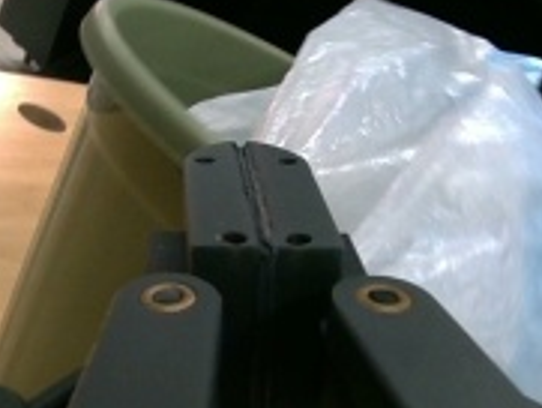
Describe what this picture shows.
A dark gripper with closed jaws is in front of a greenish-yellow bin and a crumpled, translucent white plastic sheet or bag, with a light wooden surface at the left.
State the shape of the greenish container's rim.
The rim is curved and rounded, like part of an oval.
Distance of the bin wall at (82, 253) from the lens? Tell me briefly.
About 8.1 inches.
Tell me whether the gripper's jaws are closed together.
Yes, the two jaws are pressed together with only a thin seam between them.
What depth would a depth sensor at the camera report for pixel (414, 364)? Tell me briefly.
2.6 inches or so.
